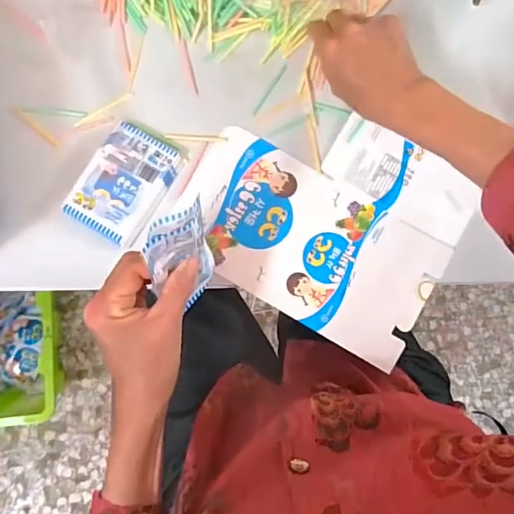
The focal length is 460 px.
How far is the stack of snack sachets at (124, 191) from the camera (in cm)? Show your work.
Endpoints: (157, 133), (93, 230)
Actual size ≈ 11.3 cm
Size in pixels = sqrt((157 - 93)^2 + (230 - 133)^2) = 116 px
Distance from the camera = focal length * actual size / size in pixels = 460 * 11.3 / 116 = 44.8 cm
